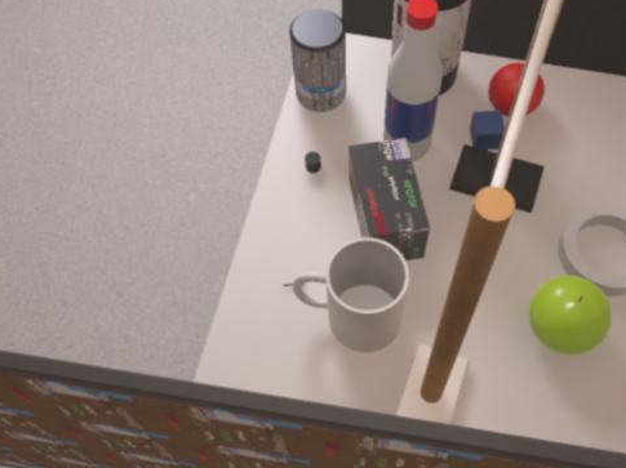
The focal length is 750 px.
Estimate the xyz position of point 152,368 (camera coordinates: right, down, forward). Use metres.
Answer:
(-0.306, 0.257, 1.439)

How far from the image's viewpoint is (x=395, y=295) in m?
0.815

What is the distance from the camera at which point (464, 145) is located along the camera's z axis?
2.988ft

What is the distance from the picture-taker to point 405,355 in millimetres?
805

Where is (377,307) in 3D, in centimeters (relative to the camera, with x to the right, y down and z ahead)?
(7.1, 8.1, 82.7)

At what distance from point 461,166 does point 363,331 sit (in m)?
0.262

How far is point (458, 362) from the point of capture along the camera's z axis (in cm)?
78.2

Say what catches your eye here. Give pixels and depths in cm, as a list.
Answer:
- can [319,59]: 86.7 cm
- mug [362,286]: 84.0 cm
- bottle [414,80]: 78.9 cm
- block [487,129]: 89.5 cm

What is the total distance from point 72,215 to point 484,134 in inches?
40.00

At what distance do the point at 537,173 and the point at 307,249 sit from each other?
0.288 m

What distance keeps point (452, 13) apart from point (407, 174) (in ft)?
0.624

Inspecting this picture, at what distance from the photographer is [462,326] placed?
571 mm

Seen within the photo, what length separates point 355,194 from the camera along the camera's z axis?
855mm

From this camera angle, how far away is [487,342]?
0.807m

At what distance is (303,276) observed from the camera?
74.8 centimetres

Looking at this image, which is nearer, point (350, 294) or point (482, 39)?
point (350, 294)
